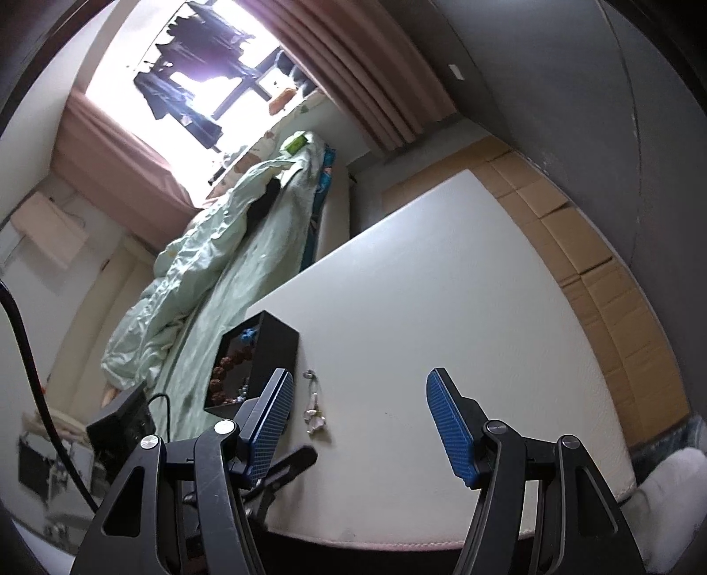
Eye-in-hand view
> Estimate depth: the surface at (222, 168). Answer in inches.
Estimated at 76.3in.
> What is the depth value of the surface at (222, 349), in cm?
Looks like 33.1cm.
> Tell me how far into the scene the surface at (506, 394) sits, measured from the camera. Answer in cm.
Roughly 14.6cm from the viewpoint.
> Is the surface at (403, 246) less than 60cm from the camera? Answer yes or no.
Yes
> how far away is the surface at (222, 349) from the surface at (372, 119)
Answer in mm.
Around 1452mm, point to point.
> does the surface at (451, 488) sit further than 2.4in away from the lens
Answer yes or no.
Yes
